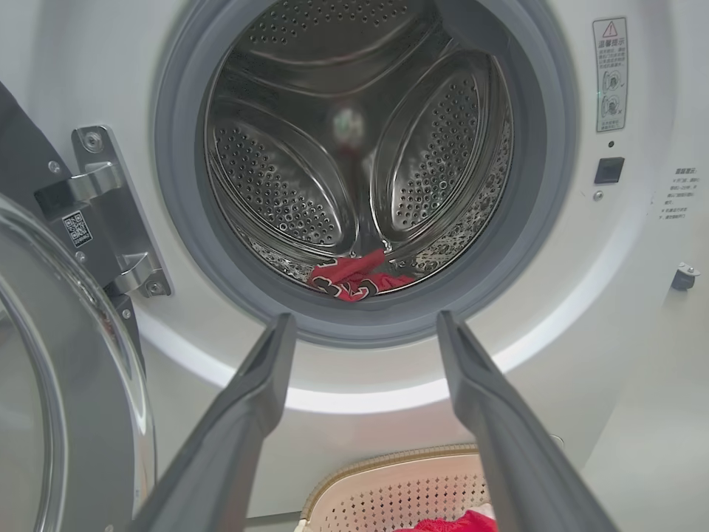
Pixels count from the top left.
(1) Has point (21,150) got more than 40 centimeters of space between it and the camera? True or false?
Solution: false
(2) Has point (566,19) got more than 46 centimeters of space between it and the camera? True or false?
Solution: false
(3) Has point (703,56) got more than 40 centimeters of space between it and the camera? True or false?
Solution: false
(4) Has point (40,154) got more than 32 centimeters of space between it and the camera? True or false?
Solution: false
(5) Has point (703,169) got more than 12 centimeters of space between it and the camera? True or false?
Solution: true
